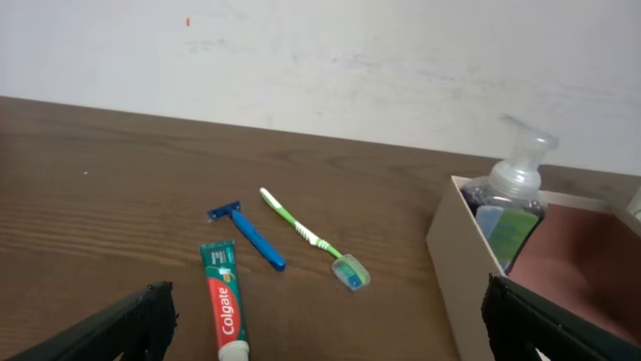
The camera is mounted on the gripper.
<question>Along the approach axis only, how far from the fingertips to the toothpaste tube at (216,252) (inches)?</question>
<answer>7.3in</answer>
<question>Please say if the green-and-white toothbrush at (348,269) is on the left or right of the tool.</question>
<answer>right</answer>
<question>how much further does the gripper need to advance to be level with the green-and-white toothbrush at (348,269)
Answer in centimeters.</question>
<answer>17.9cm</answer>
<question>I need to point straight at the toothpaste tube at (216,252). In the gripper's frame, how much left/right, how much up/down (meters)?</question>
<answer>0.104m to the left and 0.130m down</answer>
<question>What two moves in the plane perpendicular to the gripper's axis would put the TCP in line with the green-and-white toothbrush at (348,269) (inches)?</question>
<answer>1.0in to the right and 5.8in down</answer>
